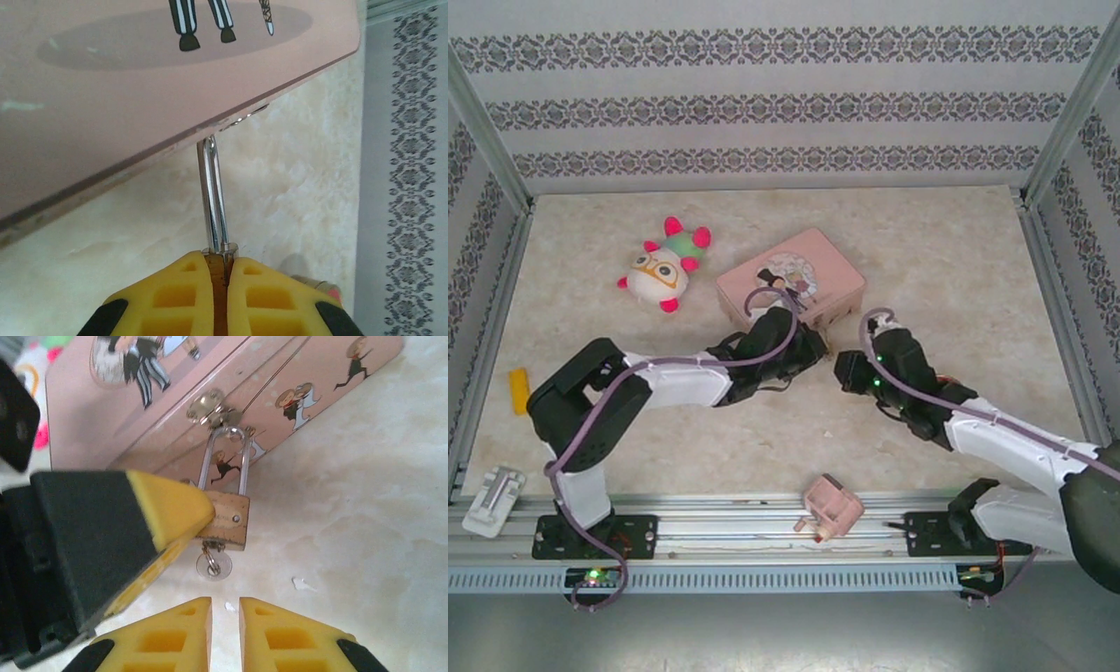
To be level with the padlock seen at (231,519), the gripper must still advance 0.05 m.
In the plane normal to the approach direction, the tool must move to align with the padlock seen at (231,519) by 0.00 m right and 0.01 m up.
